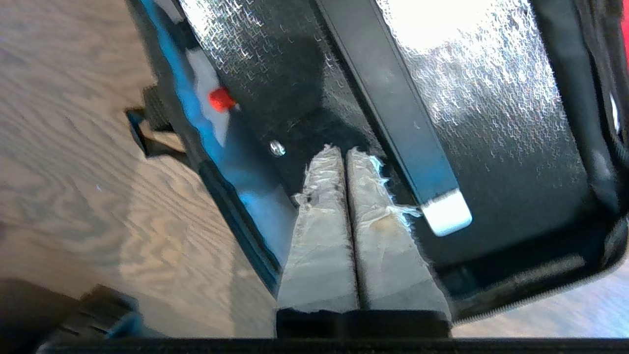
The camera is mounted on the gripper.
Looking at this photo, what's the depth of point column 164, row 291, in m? Looks like 0.454 m.
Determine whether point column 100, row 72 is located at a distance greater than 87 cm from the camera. No
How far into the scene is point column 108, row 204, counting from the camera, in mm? Maybe 412 mm.
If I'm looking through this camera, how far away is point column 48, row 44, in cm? It's roughly 34.8 cm from the lens.
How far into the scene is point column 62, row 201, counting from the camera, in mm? Point column 62, row 201 sits about 420 mm away.
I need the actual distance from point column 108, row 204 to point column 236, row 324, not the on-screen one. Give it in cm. Roughly 24.0 cm.
